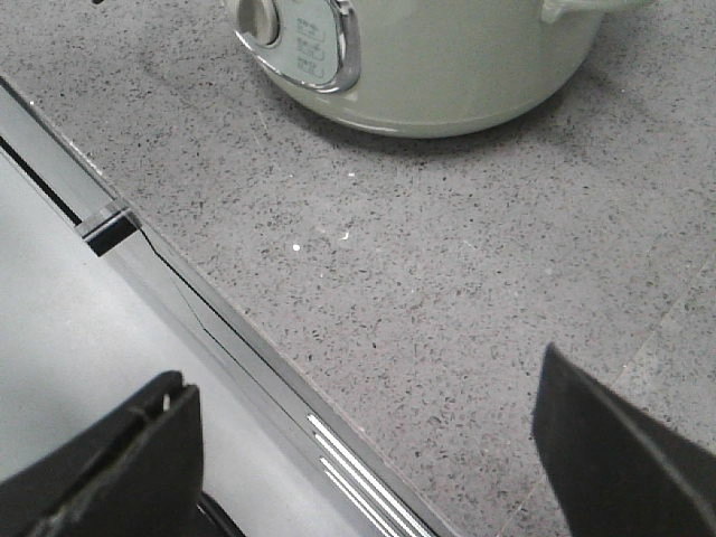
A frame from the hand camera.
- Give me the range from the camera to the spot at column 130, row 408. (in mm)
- 94 mm
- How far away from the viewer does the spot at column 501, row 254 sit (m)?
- 0.322 m
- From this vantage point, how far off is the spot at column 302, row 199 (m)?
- 0.340 m
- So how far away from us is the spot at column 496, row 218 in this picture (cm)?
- 33.4 cm
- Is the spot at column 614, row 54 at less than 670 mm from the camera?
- yes
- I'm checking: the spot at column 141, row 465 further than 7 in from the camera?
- no
